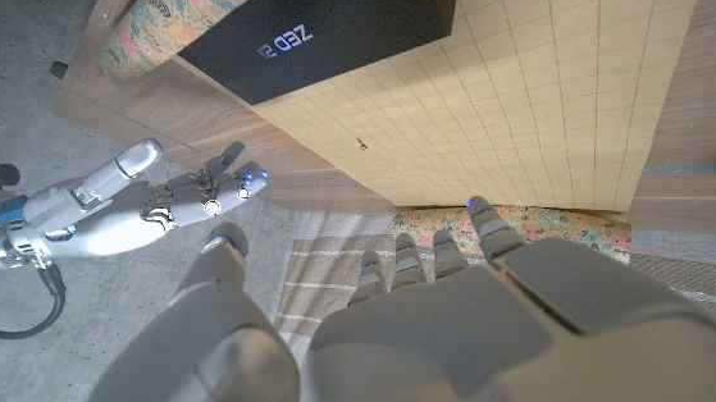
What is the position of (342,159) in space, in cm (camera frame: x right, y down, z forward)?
(-2.9, -7.0, 53.0)

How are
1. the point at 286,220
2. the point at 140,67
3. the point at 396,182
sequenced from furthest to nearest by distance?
1. the point at 286,220
2. the point at 396,182
3. the point at 140,67

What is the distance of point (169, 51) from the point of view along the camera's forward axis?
22.5 centimetres

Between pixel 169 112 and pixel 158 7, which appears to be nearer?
pixel 158 7

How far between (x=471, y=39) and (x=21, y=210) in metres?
0.383

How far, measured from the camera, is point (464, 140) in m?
0.380

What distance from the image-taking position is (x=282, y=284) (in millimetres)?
1028

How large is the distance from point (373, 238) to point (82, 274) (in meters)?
0.733

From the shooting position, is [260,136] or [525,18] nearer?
[525,18]

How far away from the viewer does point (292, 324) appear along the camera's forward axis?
959 millimetres

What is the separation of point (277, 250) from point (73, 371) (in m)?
0.575

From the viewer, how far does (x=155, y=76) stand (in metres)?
0.401

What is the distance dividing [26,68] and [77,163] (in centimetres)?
21.4

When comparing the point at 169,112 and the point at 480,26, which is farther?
the point at 169,112

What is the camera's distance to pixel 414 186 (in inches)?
22.92

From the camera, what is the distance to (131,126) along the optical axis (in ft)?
2.047

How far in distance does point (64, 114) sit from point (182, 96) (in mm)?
460

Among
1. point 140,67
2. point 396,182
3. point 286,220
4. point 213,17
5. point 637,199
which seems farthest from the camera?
point 286,220

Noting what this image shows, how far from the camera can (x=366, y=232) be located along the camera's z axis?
0.902m

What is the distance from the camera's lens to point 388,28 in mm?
173

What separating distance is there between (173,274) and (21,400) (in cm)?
34.2

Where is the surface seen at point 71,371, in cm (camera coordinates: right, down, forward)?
(-64.8, 35.5, 60.9)

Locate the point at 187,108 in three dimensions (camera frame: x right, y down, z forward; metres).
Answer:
(-0.290, -0.144, 0.480)
